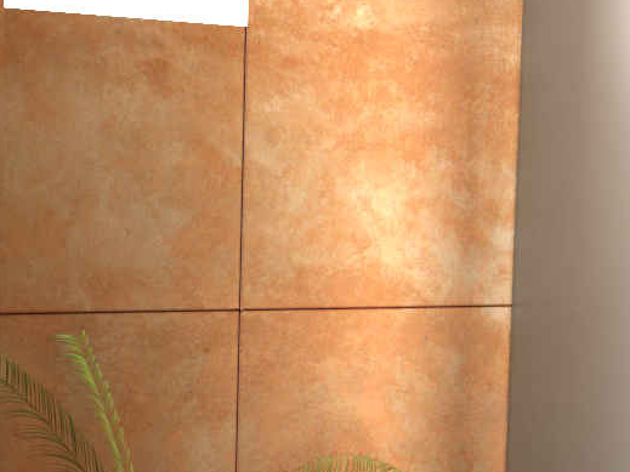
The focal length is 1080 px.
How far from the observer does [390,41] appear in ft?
9.41

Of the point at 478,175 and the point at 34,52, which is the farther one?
the point at 478,175

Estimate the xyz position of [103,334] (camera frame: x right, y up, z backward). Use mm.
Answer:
(-515, -240, -2595)

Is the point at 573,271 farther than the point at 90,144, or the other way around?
the point at 573,271

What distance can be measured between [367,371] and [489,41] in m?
0.96

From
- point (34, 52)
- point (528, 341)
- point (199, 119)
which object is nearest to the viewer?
point (34, 52)

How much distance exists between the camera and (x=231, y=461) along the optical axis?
2.74 meters

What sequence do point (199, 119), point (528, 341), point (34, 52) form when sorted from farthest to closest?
1. point (528, 341)
2. point (199, 119)
3. point (34, 52)

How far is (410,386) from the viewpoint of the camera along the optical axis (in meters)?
2.94

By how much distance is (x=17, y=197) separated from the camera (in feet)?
8.20

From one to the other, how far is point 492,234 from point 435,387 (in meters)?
0.45

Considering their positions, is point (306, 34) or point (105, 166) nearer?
point (105, 166)

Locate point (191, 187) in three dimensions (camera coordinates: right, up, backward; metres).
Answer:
(-0.31, 0.12, -2.67)

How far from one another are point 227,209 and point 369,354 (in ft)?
1.84

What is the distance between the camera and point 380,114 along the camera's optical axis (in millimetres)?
2866

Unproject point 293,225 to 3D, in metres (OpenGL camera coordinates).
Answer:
(-0.06, 0.03, -2.78)

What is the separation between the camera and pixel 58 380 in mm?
2556

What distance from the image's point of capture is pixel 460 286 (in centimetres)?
299

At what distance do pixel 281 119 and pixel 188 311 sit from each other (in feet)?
1.78

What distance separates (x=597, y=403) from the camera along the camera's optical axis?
2.70 metres

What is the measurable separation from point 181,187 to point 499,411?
112 centimetres

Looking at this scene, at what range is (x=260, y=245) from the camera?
9.01ft

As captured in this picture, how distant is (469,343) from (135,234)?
3.27ft
